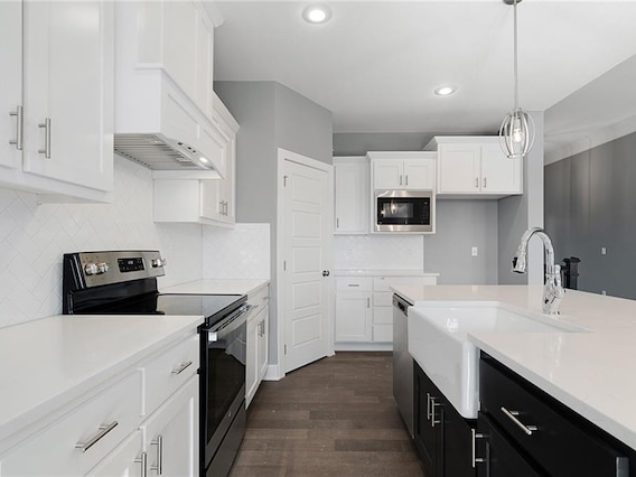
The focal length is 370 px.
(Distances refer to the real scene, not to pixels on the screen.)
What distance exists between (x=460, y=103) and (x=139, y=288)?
3.56 m

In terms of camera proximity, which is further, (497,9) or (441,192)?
(441,192)

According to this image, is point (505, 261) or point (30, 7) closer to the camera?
point (30, 7)

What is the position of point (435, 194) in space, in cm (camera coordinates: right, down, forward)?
(140, -53, 443)

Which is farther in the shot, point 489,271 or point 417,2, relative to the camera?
point 489,271

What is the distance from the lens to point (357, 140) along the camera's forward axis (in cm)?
502

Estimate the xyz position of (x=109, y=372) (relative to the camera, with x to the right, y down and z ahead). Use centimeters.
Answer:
(-48, 31, 86)

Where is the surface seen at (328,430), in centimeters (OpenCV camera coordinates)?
(7, 124, 240)

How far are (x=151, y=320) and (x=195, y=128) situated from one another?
0.96 meters

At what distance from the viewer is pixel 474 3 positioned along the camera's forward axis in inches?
92.9

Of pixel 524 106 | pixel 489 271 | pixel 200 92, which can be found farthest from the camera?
pixel 489 271

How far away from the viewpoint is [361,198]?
4561 mm

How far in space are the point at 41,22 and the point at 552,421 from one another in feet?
5.25

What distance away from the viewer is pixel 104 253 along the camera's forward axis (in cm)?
175

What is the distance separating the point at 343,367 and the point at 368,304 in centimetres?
91

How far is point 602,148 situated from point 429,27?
5.25 m

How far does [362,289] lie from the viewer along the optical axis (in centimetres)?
438

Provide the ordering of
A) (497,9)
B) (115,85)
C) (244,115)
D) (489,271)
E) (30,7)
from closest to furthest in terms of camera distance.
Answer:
(30,7), (115,85), (497,9), (244,115), (489,271)

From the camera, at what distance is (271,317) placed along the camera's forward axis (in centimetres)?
336

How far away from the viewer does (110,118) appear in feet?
4.56

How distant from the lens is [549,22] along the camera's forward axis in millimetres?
2546

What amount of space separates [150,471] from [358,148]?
4.49m

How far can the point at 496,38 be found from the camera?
2.73m
